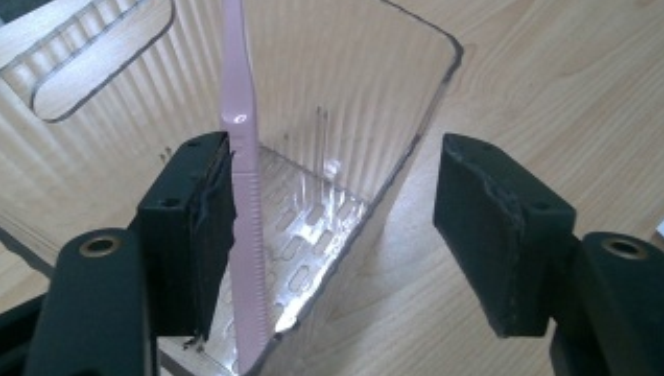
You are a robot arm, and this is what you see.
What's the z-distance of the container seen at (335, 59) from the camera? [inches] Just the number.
6.2

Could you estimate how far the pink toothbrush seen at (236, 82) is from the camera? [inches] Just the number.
5.5

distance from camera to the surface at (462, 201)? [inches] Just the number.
3.9

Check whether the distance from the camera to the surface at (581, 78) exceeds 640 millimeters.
no

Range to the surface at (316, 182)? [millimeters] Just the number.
223

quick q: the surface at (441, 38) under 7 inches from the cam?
yes

